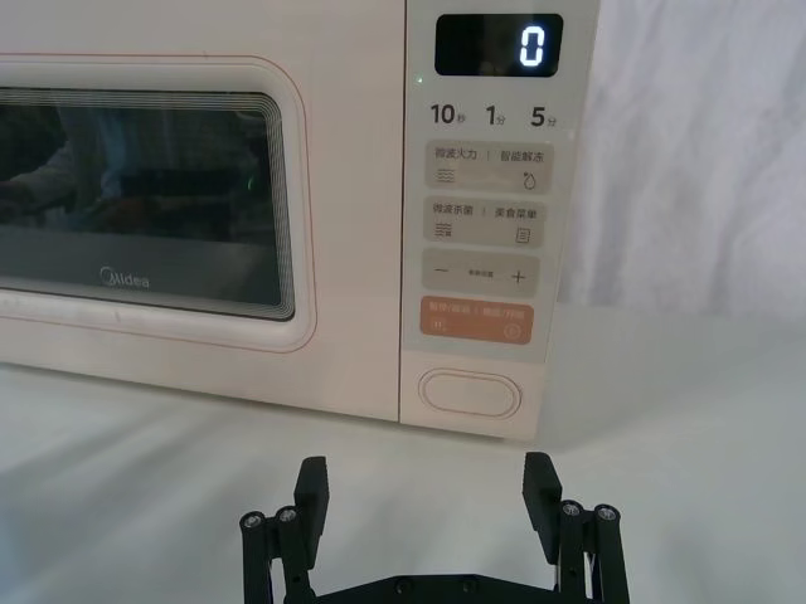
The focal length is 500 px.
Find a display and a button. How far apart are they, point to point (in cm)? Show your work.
Display: pixel (500, 47), depth ~ 20.5 cm
Button: pixel (469, 394), depth ~ 27.7 cm
Offset across the image ~ 15.7 cm
Depth offset = 27.7 - 20.5 = 7.2 cm
Distance = sqrt(offset across the image**2 + depth offset**2) = sqrt(15.7**2 + 7.2**2) = 17.3 cm
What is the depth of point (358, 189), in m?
0.244
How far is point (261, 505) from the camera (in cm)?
25.5
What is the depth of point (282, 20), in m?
0.220
